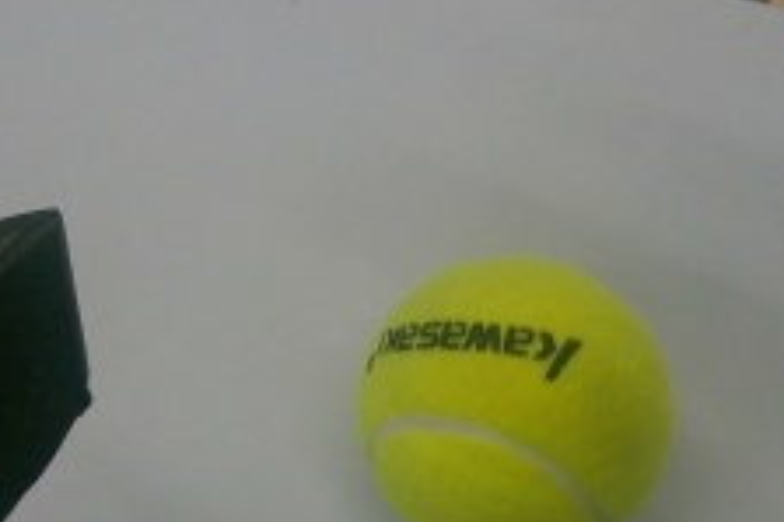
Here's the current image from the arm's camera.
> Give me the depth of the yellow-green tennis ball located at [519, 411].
5.3 inches
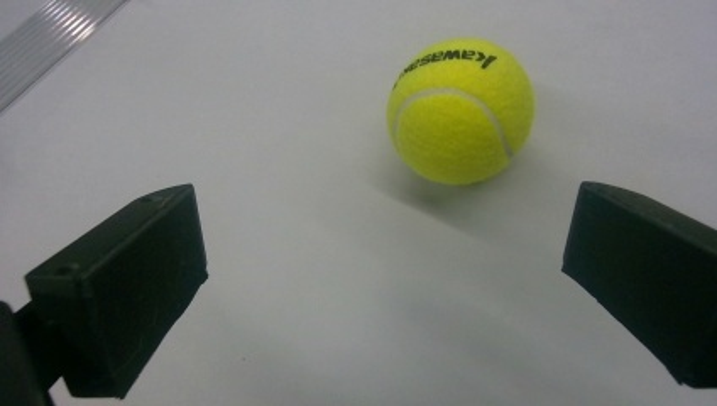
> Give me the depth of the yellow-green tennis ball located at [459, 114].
5.7 inches
